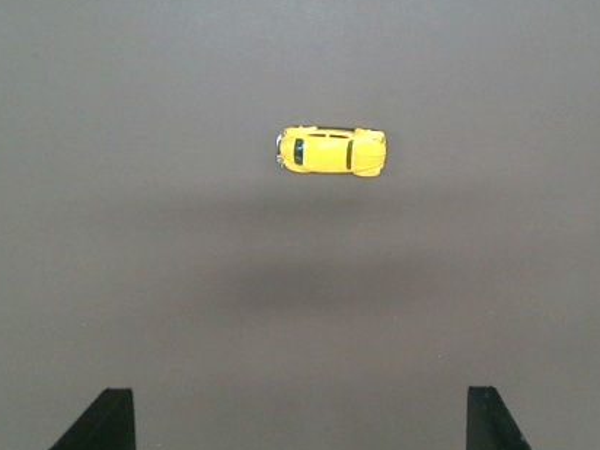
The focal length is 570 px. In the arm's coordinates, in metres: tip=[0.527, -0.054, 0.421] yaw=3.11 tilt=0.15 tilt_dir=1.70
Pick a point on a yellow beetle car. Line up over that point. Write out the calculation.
Yellow beetle car: pixel (306, 147)
Spot straight below the gripper: (317, 152)
Gap right in the picture ~ -0.010 m
Gap up in the picture ~ 0.005 m
Picture right, in the arm's axes = (cos(yaw), sin(yaw)) = (cos(3.11), sin(3.11)) = (-1.000, 0.032)
Picture up, in the arm's axes = (-sin(yaw), cos(yaw)) = (-0.032, -1.000)
Move = gap right * picture right + gap up * picture up = -0.010 * (-1.000, 0.032) + 0.005 * (-0.032, -1.000) = (0.010, -0.005) m
New position = tip + move = (0.527, -0.054) + (0.010, -0.005) = (0.537, -0.059) m
Distance to move = sqrt(0.010**2 + (-0.005)**2) = 0.011 m
Lined up to begin with (within 0.02 m)? 0.011 < 0.02, so yes
